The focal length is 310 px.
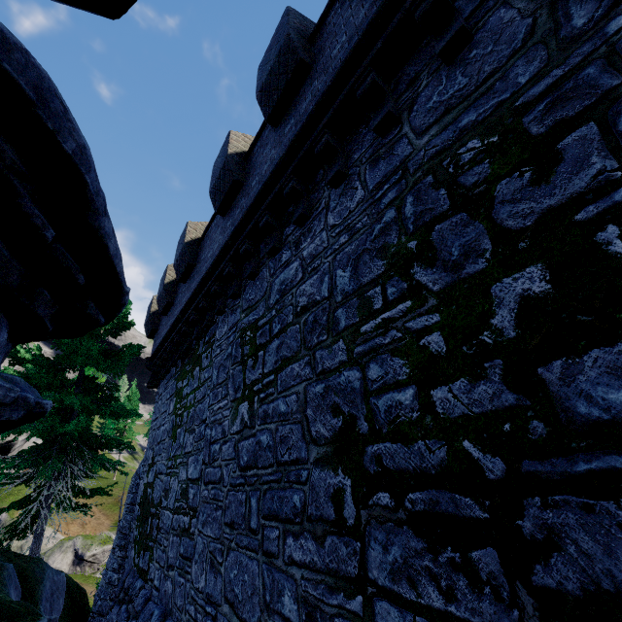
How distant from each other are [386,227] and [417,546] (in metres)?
3.12

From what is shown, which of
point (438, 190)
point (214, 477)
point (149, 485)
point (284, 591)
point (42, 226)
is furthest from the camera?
point (149, 485)

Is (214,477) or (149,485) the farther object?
(149,485)

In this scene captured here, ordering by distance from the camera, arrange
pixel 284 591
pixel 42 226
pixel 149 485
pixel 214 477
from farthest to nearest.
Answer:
pixel 149 485 → pixel 214 477 → pixel 42 226 → pixel 284 591

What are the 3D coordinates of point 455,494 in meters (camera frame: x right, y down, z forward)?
(1.09, 1.38, 2.35)

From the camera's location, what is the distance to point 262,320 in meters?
6.09

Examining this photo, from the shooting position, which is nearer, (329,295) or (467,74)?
(467,74)

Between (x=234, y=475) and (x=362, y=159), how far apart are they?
5.61 meters

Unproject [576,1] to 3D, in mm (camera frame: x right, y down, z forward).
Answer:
(2097, -2442, 2453)

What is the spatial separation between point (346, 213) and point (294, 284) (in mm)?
1485

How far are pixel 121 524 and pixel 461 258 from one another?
1587 cm

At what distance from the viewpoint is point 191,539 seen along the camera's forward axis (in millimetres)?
6480

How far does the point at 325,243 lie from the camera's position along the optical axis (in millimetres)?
4801

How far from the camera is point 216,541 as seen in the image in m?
5.52

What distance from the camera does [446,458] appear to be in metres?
2.46

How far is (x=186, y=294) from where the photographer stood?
10.9 meters

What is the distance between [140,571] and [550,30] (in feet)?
45.9

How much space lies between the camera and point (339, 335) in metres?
3.96

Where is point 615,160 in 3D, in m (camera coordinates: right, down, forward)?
(1.97, -0.97, 2.01)

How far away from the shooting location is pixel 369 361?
342 cm

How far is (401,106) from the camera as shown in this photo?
4000 mm

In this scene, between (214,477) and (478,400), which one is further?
(214,477)

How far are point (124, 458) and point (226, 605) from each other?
254 ft
